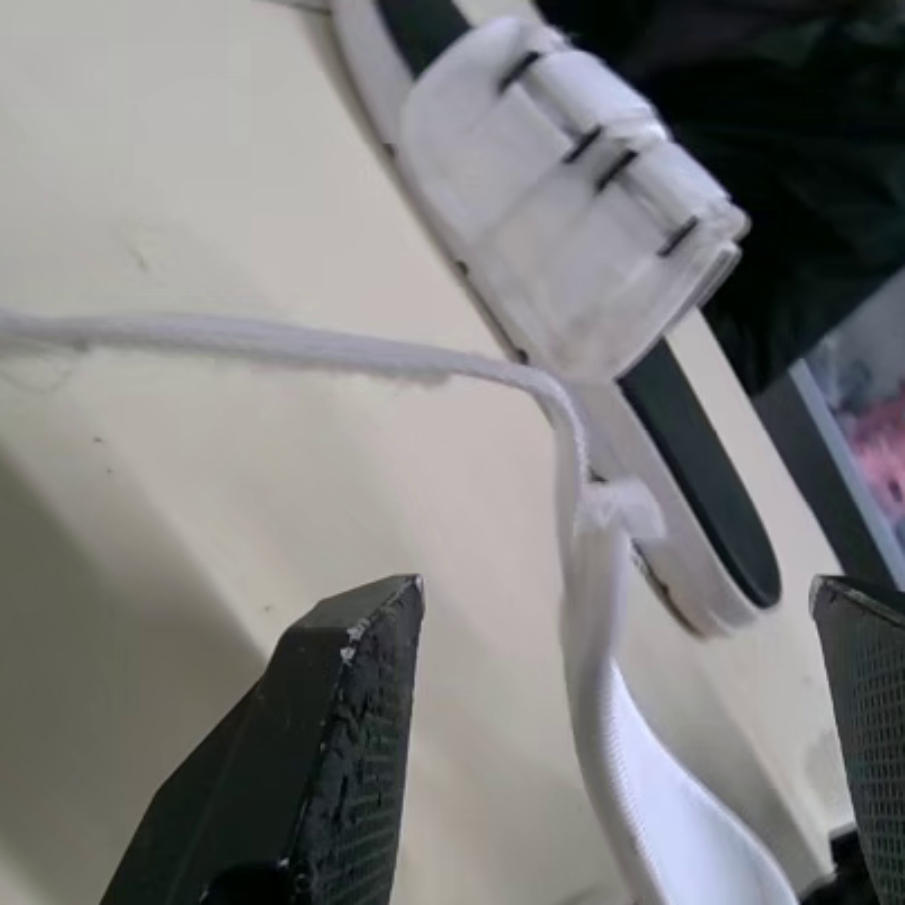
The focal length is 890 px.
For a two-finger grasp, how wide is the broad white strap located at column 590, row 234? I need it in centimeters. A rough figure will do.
around 11 cm
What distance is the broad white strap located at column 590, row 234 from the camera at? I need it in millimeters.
around 275 mm
